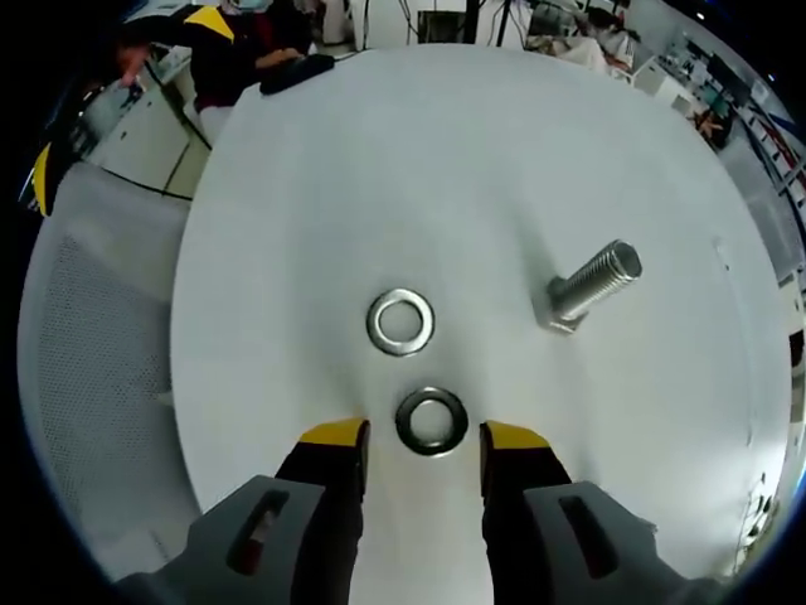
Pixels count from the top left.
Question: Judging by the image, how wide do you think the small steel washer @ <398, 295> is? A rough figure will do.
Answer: about 4 centimeters

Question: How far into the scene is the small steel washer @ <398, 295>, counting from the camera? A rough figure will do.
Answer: about 14 centimeters

